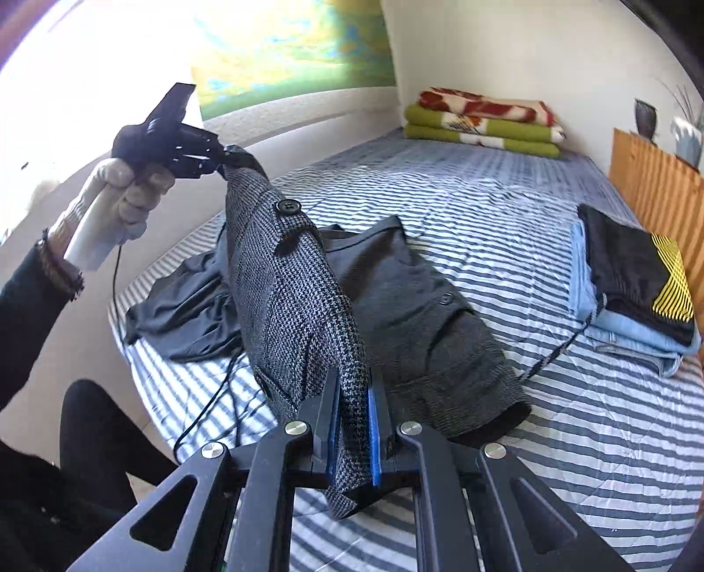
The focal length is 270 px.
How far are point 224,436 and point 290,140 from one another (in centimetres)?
114.8

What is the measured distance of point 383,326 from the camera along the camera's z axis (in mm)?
334

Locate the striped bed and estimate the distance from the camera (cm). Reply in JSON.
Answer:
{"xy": [506, 210], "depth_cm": 56.8}

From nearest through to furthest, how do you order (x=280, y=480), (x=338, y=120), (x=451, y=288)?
(x=280, y=480), (x=451, y=288), (x=338, y=120)

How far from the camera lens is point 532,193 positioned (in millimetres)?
645

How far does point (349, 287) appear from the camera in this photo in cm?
39.8

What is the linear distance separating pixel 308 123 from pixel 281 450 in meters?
1.33

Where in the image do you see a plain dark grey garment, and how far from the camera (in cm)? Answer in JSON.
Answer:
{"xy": [184, 304], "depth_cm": 44.0}

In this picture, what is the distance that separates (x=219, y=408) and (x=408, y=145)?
1.46 meters

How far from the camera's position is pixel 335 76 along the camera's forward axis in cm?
104.9

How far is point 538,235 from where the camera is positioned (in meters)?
0.47

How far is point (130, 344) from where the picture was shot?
44.2 centimetres

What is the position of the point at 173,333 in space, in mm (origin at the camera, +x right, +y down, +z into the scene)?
(-329, 51, 417)

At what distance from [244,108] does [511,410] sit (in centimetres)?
114.6

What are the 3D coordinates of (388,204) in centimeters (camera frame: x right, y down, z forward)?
(9.5, -26.3, 67.0)

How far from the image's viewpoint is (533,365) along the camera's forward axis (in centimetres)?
27.6

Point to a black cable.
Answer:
[215, 396]

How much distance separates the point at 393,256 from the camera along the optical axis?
43.3 cm

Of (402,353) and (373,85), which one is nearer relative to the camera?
(402,353)

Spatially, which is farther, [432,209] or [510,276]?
[432,209]
